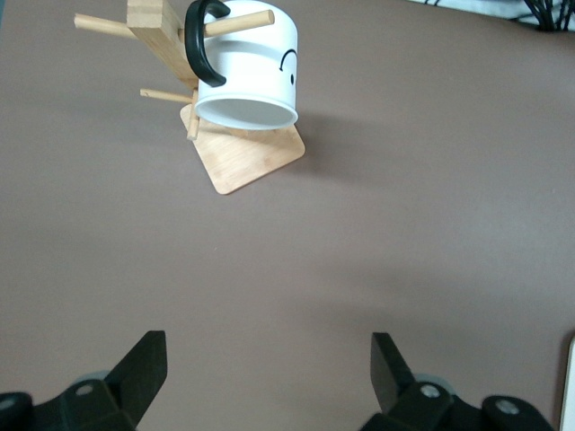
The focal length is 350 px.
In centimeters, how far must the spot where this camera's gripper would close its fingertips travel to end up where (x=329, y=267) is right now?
40.5

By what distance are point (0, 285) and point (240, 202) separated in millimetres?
442

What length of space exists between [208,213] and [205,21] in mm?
338

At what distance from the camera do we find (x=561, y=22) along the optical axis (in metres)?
0.539

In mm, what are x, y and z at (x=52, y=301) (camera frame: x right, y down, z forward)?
(-407, 140, 590)

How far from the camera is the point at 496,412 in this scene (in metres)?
0.093

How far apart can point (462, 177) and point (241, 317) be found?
0.421 m

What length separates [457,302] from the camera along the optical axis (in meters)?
0.550

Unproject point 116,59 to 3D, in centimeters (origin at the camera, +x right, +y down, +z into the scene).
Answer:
(-29.4, -27.0, 58.4)

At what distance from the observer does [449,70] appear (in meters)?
0.551

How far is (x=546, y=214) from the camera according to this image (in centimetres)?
54.2

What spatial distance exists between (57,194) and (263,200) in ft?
1.168

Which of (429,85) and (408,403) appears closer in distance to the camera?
(408,403)

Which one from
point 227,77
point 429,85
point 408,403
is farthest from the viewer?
point 429,85

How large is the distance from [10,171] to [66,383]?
377 millimetres

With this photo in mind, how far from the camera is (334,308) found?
56.1cm

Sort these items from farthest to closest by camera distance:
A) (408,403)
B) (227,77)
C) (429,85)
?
(429,85), (227,77), (408,403)

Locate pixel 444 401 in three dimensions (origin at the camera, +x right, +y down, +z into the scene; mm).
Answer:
(44, 53, 99)

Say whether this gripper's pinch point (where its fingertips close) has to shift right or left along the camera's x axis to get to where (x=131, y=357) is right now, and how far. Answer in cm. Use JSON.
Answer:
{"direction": "left", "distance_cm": 4.7}

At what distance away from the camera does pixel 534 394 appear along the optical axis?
1.780ft

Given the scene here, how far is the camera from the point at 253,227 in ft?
1.869

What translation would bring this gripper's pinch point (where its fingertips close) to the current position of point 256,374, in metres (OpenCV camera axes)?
(-0.045, 0.193, 0.404)

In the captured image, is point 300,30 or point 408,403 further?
point 300,30

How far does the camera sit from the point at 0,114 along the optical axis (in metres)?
0.596

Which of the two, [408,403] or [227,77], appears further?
[227,77]

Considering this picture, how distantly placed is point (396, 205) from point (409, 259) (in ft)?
0.290

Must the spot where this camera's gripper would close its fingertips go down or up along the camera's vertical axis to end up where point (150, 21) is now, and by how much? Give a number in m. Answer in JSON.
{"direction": "up", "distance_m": 0.198}
